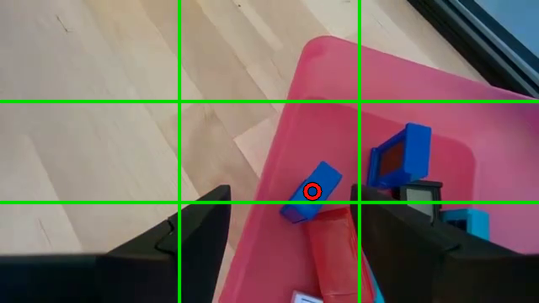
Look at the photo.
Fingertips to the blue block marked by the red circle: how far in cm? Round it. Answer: Approx. 6 centimetres
